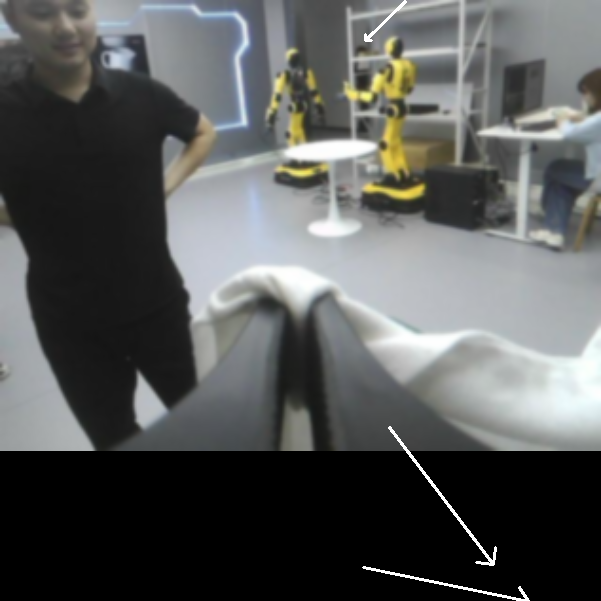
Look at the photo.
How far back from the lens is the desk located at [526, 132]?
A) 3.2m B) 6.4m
A) 3.2m

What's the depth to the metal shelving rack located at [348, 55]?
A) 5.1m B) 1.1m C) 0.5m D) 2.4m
A) 5.1m

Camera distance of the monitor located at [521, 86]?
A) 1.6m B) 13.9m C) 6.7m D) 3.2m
D) 3.2m

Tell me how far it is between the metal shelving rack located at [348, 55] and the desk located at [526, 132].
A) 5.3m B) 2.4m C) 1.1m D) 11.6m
B) 2.4m

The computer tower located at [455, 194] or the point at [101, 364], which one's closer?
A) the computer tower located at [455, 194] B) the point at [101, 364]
B) the point at [101, 364]

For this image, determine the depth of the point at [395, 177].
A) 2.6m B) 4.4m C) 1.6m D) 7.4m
B) 4.4m

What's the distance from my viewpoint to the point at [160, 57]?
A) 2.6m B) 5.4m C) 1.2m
B) 5.4m

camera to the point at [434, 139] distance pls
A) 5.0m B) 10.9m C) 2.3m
A) 5.0m

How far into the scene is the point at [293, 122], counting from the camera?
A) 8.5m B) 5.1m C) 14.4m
B) 5.1m

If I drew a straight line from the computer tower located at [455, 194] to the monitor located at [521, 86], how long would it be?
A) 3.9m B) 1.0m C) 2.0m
B) 1.0m

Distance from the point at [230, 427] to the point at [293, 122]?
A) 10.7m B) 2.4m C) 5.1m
C) 5.1m

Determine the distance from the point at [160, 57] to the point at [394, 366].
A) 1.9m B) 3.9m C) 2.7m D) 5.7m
D) 5.7m

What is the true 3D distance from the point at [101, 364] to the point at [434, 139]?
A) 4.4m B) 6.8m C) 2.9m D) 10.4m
A) 4.4m

